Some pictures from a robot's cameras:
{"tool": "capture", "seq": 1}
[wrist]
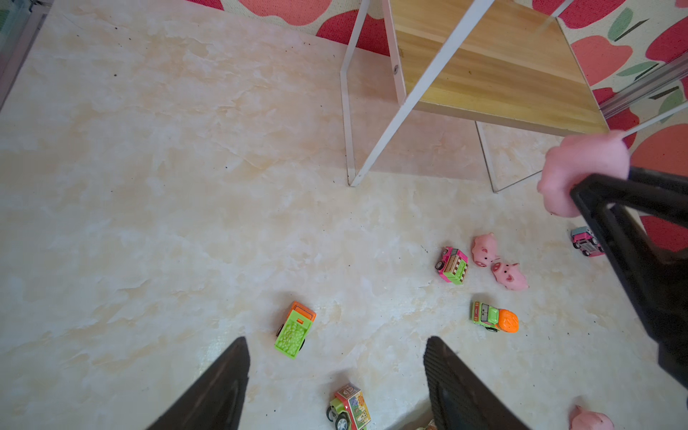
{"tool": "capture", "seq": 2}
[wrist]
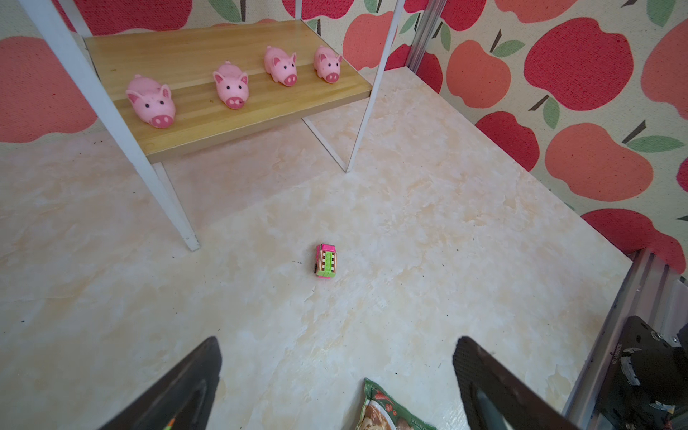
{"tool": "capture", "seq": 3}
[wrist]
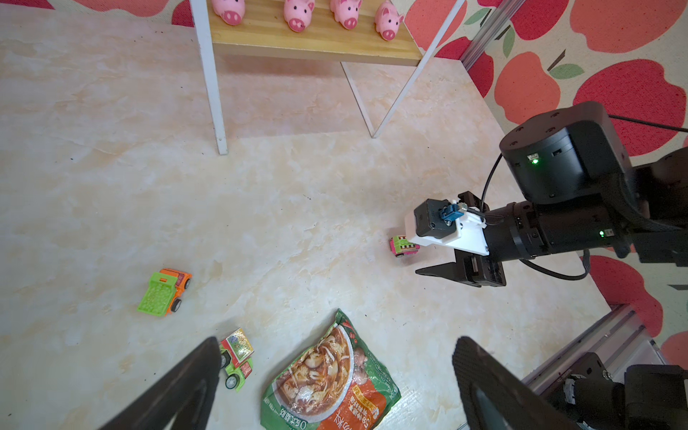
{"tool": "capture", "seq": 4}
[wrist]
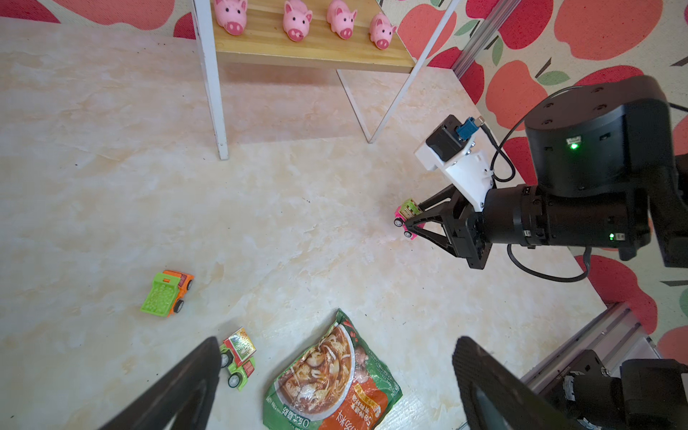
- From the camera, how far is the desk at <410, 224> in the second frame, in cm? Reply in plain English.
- Looking through the camera, the desk at <410, 224> in the second frame is about 43.5cm away.
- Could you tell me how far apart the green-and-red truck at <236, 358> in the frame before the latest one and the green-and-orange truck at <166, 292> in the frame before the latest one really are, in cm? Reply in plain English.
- Measured in 3D, the distance from the green-and-red truck at <236, 358> in the frame before the latest one to the green-and-orange truck at <166, 292> in the frame before the latest one is 9.8cm.
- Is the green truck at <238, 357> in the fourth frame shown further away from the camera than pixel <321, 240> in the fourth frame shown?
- nope
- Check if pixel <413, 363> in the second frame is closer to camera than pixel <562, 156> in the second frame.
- yep
